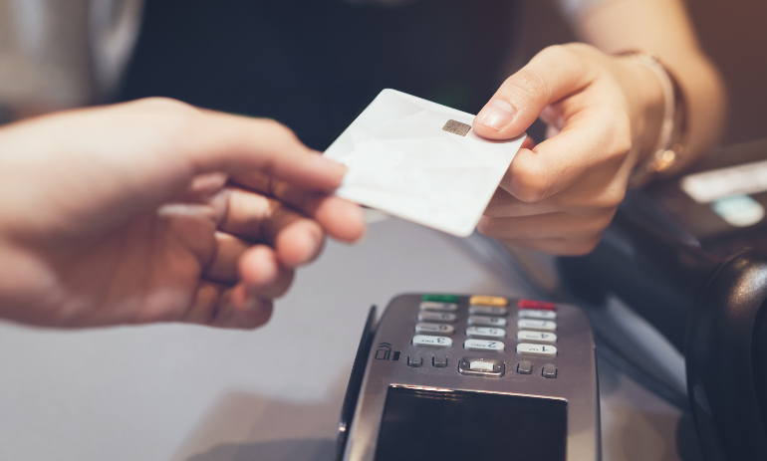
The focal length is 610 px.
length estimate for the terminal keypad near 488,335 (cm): 6.3
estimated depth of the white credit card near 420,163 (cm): 24.2
